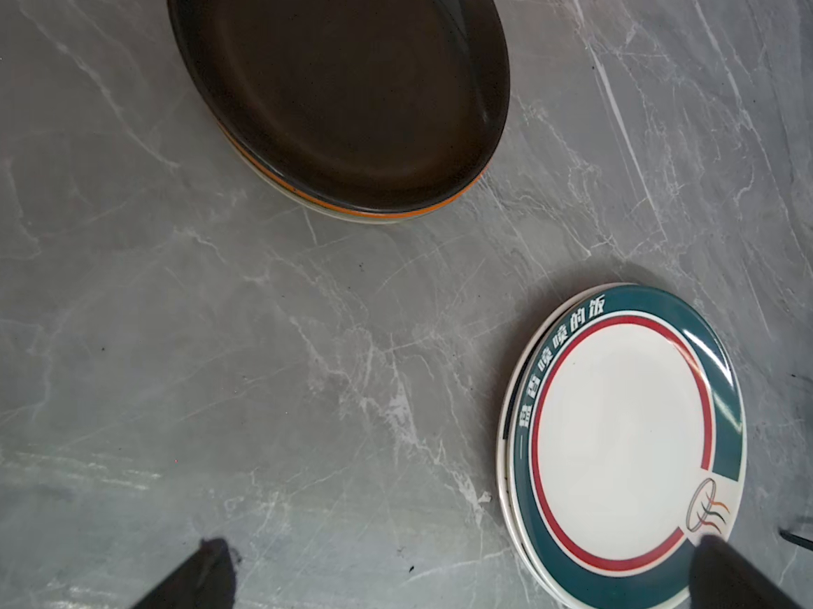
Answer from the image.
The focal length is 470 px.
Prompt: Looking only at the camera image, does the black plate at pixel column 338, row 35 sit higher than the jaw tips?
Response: yes

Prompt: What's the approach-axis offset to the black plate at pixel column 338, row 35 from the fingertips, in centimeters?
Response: 18.2 cm

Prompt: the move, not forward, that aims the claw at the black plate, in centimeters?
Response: 5.4 cm left / 9.1 cm up

